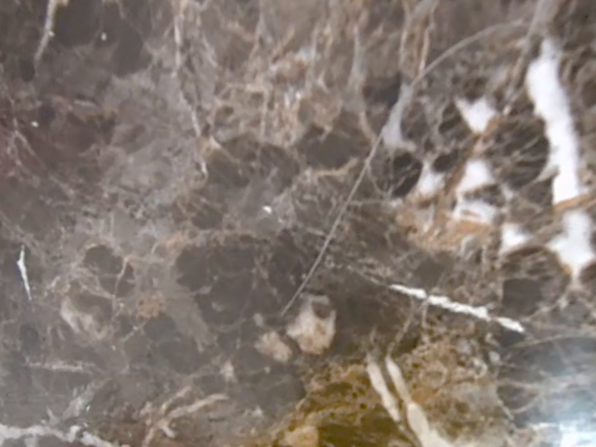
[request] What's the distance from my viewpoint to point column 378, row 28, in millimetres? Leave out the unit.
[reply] 109
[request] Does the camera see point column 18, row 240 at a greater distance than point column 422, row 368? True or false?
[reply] true
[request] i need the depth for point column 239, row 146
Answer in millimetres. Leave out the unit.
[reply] 135
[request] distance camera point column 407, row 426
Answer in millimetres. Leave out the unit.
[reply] 127
